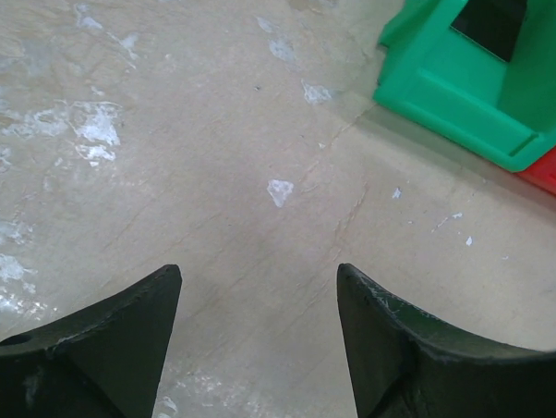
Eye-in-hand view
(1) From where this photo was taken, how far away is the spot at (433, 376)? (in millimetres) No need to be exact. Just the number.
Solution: 61
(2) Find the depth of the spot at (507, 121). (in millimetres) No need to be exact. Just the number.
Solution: 223
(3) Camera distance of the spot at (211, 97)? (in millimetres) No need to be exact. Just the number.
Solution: 217
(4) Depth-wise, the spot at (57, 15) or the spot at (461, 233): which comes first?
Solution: spot at (57, 15)
